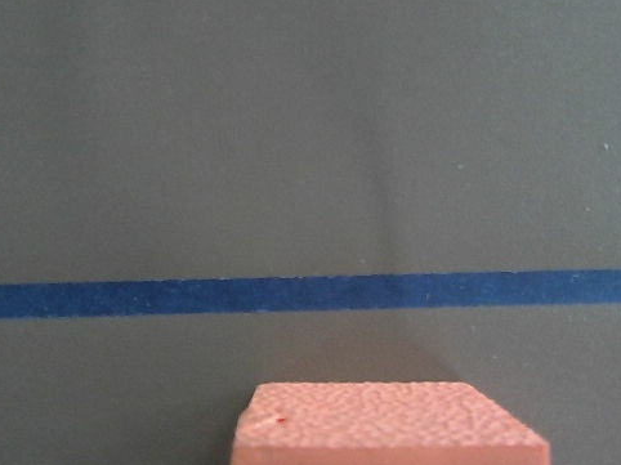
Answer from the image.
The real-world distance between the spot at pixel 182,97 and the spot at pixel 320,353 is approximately 0.08 meters.
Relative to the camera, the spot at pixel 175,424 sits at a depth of 0.17 meters.
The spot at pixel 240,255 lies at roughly 0.17 meters from the camera.
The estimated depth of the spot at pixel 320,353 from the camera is 0.17 meters.
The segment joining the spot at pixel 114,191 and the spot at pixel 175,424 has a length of 0.07 meters.
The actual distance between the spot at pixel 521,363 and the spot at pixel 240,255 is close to 0.09 meters.
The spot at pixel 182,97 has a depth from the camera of 0.18 meters.
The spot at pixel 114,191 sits 0.17 meters from the camera.
